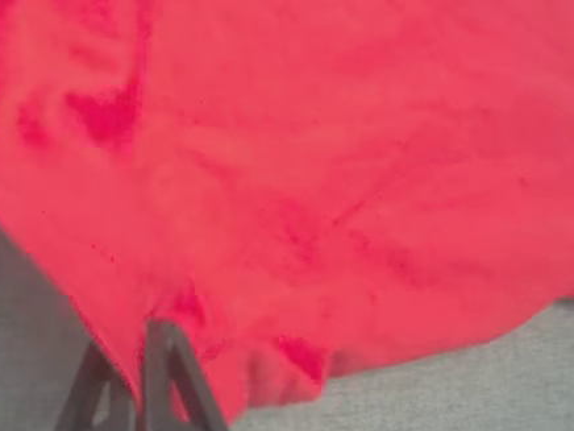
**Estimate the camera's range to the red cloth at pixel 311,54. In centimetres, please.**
21.7

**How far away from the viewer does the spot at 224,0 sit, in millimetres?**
205

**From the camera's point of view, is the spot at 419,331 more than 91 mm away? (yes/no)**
Yes

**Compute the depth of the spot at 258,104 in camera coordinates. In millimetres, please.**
199

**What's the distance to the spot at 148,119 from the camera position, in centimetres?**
17.4

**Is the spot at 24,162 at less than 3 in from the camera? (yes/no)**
No

